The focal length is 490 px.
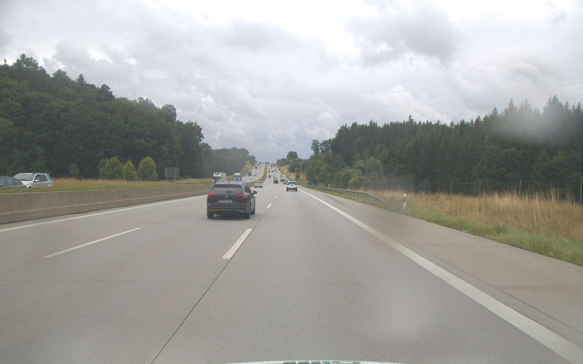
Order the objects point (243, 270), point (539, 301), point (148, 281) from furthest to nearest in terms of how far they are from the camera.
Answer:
point (243, 270) > point (148, 281) > point (539, 301)

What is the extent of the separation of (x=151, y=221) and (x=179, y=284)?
11474 mm

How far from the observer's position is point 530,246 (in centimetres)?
1171

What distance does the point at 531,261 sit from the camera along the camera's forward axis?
31.7 ft

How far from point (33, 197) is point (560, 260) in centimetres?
1760

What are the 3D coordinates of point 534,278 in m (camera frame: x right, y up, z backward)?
(3.89, -1.54, -7.99)

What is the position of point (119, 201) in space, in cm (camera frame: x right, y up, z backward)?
(-1005, -122, -2788)

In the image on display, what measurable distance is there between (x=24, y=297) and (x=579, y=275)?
8564 mm

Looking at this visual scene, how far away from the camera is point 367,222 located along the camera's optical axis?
60.7 ft

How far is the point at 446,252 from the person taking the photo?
10.9 meters

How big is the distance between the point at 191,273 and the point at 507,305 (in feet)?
15.8

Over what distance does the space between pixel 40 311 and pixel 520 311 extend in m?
5.73

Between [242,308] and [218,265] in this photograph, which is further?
[218,265]

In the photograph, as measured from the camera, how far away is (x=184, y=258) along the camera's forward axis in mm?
9649

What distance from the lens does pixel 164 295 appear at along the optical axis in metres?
6.50

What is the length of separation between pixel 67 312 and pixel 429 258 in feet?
22.4

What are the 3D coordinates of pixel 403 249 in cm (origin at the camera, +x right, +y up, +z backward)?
(245, -154, -1127)

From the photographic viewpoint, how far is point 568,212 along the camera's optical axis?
18630 mm

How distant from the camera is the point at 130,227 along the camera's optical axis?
1582 centimetres

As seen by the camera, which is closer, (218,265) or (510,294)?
(510,294)

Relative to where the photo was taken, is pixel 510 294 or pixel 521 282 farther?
pixel 521 282

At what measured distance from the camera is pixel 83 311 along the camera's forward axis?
18.5ft

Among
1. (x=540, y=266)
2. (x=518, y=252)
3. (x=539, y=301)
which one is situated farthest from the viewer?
(x=518, y=252)
